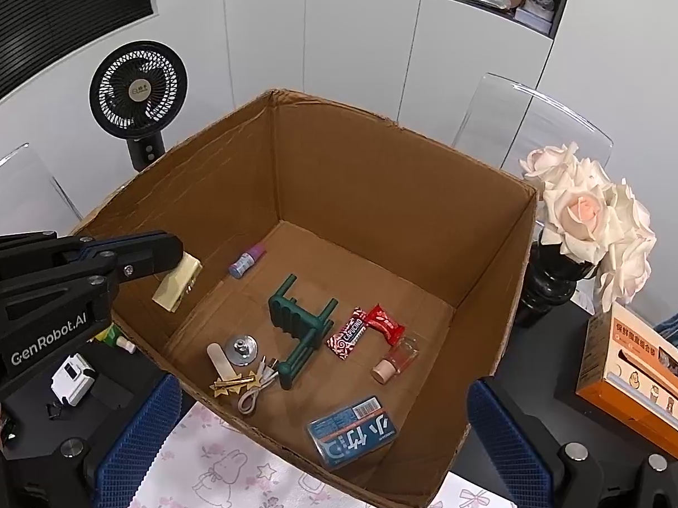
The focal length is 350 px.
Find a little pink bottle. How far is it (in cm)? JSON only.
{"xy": [397, 360], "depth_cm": 37.6}
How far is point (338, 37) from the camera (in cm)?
102.1
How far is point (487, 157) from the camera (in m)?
1.061
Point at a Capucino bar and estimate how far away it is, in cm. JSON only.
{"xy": [347, 341], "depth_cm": 39.0}
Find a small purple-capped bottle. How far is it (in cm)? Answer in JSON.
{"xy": [247, 261], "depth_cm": 43.1}
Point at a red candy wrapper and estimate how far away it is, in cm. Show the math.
Pixel: (383, 324)
Opposite edges: (369, 311), (399, 337)
Size in the image = sqrt((399 - 369)^2 + (337 - 311)^2) = 40 px
Physical size ≈ 4.8 cm
Depth = focal length * physical size / size in the image = 350 * 4.8 / 40 = 42.0 cm
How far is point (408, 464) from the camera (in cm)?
22.1
